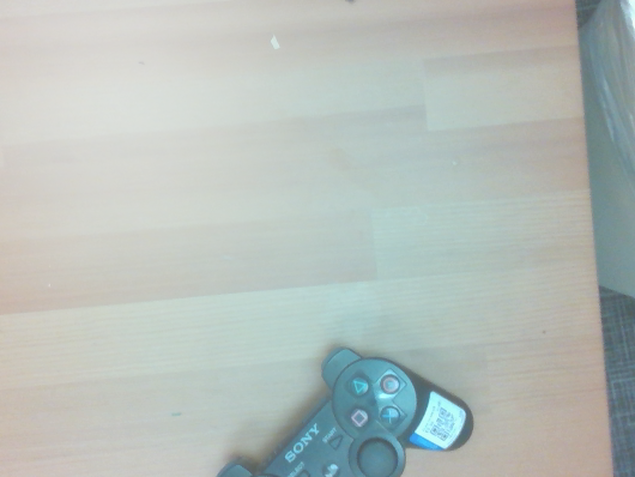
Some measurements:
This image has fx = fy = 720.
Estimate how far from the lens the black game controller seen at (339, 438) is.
45.1 cm.

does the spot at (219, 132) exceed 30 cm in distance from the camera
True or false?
True.

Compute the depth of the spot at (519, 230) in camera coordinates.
48.6 cm.

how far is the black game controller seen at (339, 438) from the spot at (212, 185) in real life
18.4 cm.

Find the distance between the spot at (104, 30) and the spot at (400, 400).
30.9 cm.

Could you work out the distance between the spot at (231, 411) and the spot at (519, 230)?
22.6 cm.

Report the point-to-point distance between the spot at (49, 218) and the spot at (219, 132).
12.7 cm.

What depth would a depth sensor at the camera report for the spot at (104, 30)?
48.6 cm.

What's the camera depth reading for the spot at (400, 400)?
44.9 cm.

